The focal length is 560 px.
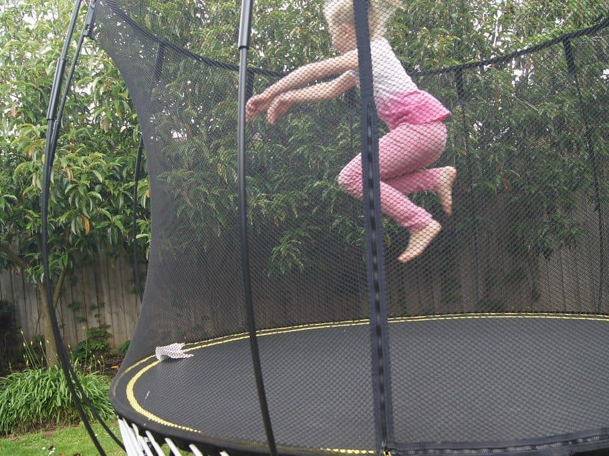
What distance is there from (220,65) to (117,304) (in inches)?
104

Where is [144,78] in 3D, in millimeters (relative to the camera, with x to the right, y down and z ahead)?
(-515, -484, 1826)

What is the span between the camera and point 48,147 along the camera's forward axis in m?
1.65

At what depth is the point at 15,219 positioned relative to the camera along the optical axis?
3.20 meters

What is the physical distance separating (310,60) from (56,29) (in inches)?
99.1

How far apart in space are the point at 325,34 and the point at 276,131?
27 cm

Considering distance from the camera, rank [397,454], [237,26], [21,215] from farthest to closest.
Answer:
[21,215] → [237,26] → [397,454]

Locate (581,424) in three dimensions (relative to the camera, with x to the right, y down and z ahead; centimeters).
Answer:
(54, 39, 109)

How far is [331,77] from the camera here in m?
1.39

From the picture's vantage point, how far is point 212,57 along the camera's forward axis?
5.26ft

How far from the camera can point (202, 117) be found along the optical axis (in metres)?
1.57

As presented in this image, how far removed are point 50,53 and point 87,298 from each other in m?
1.57

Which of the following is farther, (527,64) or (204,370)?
(204,370)

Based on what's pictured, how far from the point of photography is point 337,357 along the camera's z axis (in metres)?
1.47

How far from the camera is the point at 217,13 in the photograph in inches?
61.8

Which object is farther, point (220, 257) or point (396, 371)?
point (220, 257)

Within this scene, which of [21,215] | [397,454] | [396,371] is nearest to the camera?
[397,454]

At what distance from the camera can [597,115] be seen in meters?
1.42

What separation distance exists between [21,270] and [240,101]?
10.4 ft

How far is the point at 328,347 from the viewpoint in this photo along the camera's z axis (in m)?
1.54

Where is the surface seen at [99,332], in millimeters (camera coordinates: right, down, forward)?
(-1355, 691, 3757)

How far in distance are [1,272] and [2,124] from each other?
3.55 feet

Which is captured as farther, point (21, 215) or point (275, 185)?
point (21, 215)
